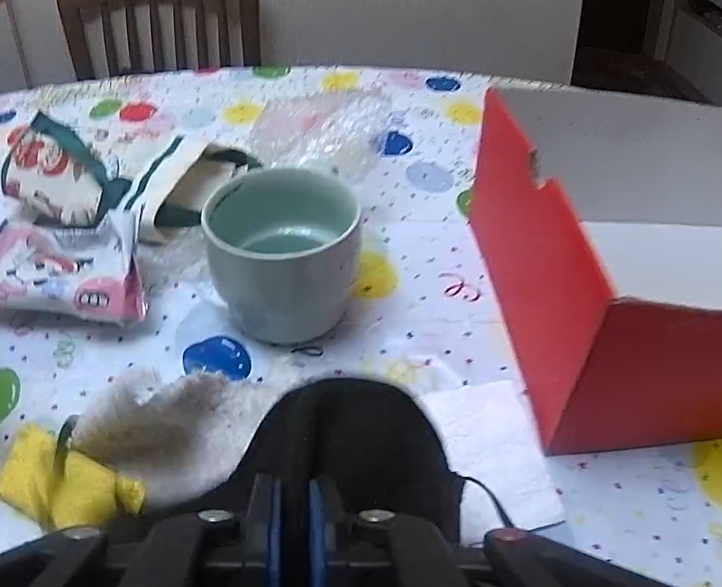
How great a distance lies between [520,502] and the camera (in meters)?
0.278

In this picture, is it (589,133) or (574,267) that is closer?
(574,267)

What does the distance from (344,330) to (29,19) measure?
1.252m

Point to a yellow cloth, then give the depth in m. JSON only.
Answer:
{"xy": [60, 484], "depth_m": 0.254}

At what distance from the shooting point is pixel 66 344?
34.9 cm

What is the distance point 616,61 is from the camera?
109.68 inches

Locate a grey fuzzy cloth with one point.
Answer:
(175,425)

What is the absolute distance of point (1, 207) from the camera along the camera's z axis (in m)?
0.468

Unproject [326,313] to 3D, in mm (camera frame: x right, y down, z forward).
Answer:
(-19, 11, 340)

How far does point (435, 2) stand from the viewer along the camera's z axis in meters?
1.248

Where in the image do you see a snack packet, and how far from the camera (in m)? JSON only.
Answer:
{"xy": [69, 277], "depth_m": 0.344}

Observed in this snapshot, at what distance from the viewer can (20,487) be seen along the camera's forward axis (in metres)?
0.257

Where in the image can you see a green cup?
[280,252]

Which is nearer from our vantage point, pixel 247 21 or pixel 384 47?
pixel 247 21

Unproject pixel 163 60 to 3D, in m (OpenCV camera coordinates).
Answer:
(-0.425, -0.527, 1.253)

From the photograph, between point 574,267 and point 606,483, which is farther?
point 606,483

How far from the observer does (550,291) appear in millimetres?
296

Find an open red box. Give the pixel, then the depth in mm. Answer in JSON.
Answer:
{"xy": [681, 352], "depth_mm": 247}

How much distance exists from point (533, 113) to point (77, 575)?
39.1 centimetres

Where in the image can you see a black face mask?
(350, 434)

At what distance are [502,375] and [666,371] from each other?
10.6cm

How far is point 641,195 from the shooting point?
0.441 m

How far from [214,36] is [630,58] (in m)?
2.470
